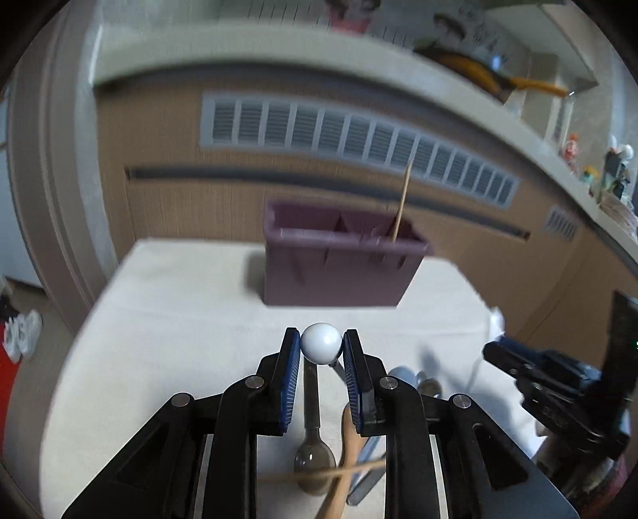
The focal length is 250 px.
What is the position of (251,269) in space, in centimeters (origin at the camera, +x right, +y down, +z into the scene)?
(-9.6, 0.0, 33.3)

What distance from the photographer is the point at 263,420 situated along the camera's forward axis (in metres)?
0.062

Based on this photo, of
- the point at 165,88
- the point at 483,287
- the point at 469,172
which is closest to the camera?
the point at 165,88

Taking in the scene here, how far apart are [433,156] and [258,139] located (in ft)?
0.883

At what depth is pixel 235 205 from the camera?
0.352 metres

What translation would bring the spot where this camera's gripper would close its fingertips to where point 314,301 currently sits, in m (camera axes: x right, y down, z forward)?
(-0.007, 0.003, 0.159)

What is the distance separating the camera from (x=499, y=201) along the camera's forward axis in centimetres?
39.2

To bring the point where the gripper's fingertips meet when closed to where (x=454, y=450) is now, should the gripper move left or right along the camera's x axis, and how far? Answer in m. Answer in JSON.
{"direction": "right", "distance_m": 0.037}

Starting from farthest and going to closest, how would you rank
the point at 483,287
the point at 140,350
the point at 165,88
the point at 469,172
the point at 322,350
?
1. the point at 483,287
2. the point at 469,172
3. the point at 165,88
4. the point at 140,350
5. the point at 322,350

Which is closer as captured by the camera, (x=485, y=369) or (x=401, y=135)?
(x=485, y=369)

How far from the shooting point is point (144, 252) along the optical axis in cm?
30.5

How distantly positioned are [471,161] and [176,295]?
0.498 m

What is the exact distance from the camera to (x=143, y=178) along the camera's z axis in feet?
0.992

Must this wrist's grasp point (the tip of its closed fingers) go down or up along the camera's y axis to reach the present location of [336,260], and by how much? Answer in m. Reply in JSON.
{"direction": "up", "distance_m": 0.044}

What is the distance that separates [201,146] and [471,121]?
415 millimetres

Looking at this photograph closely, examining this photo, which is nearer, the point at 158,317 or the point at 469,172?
the point at 158,317

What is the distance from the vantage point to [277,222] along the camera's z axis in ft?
0.957

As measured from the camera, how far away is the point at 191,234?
0.370 m

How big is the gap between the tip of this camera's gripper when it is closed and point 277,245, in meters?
0.120

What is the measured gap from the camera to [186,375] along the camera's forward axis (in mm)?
190

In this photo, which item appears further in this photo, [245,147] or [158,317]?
[245,147]

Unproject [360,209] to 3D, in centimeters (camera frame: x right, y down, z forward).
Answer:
(5.2, -7.7, 30.7)

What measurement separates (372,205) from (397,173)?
0.068 m

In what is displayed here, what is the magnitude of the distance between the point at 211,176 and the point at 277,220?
14.2cm

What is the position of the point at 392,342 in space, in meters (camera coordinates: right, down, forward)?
(0.087, 0.087, 0.275)

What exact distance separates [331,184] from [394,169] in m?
0.101

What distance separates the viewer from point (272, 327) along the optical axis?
26.2 cm
